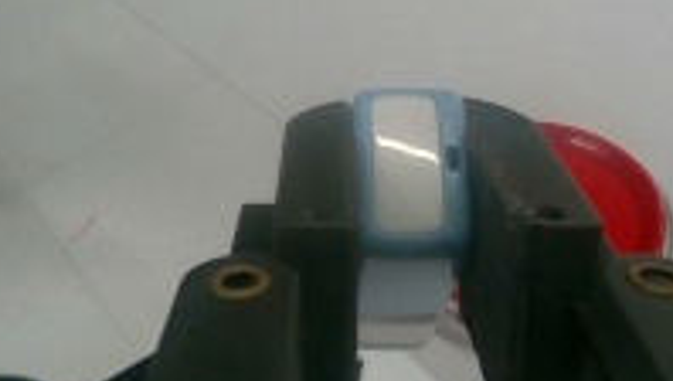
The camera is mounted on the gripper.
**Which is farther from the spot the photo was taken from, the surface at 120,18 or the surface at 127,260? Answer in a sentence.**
My answer is the surface at 120,18.

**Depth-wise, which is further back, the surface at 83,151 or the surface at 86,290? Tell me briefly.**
The surface at 83,151, I'd say.

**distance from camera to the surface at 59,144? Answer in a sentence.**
The camera is 30.2 cm from the surface at 59,144.

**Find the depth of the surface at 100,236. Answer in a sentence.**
It's about 26.3 cm away.

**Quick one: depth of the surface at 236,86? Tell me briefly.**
Around 31.1 cm.

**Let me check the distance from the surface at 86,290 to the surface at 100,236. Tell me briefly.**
About 2.3 cm apart.

